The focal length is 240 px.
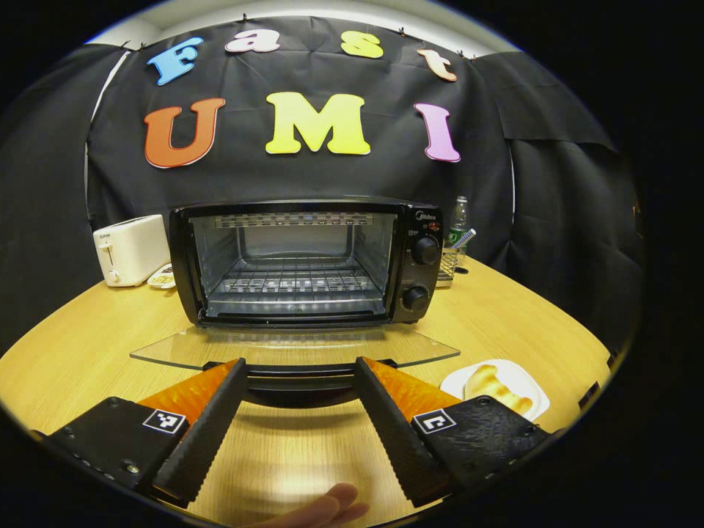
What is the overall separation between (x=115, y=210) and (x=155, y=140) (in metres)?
0.31

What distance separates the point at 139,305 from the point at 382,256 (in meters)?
0.41

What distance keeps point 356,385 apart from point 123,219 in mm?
868

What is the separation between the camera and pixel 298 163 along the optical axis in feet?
2.03

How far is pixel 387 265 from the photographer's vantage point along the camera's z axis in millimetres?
281

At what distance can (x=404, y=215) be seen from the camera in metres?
0.25

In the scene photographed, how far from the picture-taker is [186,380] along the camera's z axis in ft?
0.29

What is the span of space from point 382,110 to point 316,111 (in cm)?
22.6

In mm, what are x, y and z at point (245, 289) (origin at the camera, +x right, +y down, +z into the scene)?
(-152, 42, 309)

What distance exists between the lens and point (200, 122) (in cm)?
48.3

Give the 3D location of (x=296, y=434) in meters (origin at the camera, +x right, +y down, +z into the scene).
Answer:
(-0.035, 0.159, 0.140)

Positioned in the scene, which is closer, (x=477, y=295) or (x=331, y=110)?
(x=477, y=295)

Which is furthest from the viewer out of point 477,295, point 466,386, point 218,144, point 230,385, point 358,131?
point 358,131

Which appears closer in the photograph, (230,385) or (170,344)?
(230,385)

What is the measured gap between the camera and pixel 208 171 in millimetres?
546

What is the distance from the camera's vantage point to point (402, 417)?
78mm

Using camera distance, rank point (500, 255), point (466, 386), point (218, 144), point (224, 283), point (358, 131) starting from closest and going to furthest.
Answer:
point (466, 386) < point (224, 283) < point (218, 144) < point (358, 131) < point (500, 255)

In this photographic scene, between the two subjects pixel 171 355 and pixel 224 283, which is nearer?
pixel 171 355

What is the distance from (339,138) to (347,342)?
648mm

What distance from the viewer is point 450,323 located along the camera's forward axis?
321 mm

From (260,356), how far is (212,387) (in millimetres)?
151

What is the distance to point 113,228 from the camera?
0.27 m

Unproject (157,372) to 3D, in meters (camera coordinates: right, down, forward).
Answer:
(-0.206, 0.139, 0.164)
